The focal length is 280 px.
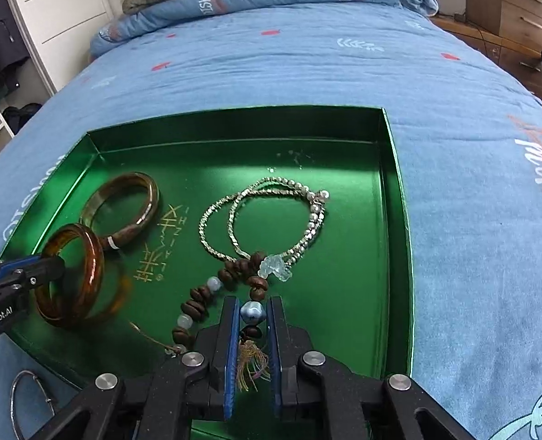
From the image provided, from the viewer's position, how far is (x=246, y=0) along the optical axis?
0.86 meters

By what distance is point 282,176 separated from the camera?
0.20 metres

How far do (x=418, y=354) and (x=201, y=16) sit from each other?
1.28m

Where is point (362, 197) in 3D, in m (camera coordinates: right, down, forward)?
(0.061, -0.015, 0.181)

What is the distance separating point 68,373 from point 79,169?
0.21m

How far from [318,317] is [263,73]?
338mm

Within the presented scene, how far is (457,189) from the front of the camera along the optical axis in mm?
177

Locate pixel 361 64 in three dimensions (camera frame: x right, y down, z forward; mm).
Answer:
(136, -230, 354)

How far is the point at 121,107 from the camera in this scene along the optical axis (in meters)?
0.37

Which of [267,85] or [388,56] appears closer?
[267,85]

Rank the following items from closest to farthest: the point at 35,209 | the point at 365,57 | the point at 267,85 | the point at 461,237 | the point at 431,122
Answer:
the point at 461,237, the point at 35,209, the point at 431,122, the point at 267,85, the point at 365,57

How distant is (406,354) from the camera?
0.09m

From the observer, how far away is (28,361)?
13.1 cm

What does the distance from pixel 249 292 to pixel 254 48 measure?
482 millimetres

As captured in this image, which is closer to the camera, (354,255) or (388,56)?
(354,255)

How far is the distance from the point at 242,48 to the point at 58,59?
4.333ft

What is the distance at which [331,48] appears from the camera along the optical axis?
412 mm

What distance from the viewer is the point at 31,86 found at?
0.99 metres

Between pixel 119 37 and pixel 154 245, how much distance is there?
4.327 feet

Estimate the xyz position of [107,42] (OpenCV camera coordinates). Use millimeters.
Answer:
(-749, -856, 961)

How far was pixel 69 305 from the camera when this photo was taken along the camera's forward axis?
0.498ft

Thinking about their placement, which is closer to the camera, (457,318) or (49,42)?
(457,318)

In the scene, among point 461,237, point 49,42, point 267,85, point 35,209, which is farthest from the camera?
point 49,42
